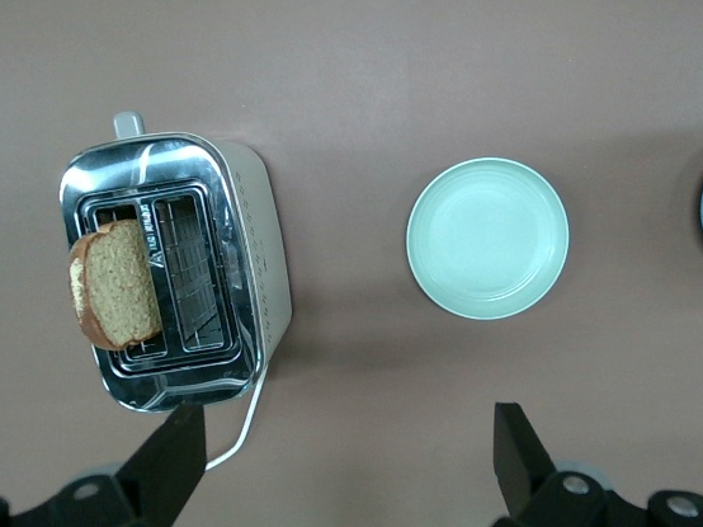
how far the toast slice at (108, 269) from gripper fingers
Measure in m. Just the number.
0.327

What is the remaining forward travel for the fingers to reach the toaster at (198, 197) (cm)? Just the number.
26.6

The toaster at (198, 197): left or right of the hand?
left

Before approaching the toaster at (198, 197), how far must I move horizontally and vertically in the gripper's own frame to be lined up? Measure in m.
left by 0.149, up by 0.065

